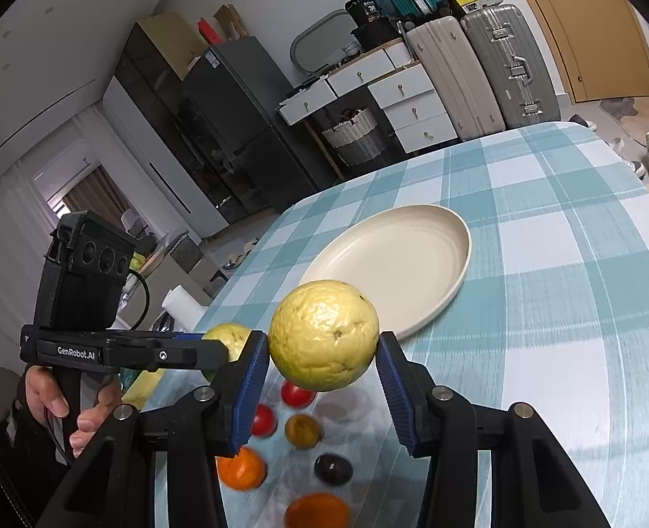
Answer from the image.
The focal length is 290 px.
How far off is the point at <122, 110> from the point at <268, 469> (feet)? Just the number.
Answer: 13.6
Which is nearer to the camera, would you say: the point at <111, 276> or the point at <403, 37>?
Answer: point at <111, 276>
Depth estimate for the point at <273, 277>, please. I need it in feet. Just the number.
Answer: 1.5
Answer this for the image: the point at <313, 190> closer to the camera than the point at <361, 29>? Return a boolean.
Answer: false
What's the 3D distance the point at <313, 190> to the point at <403, 37> (feet)? Just the number.
Answer: 4.5
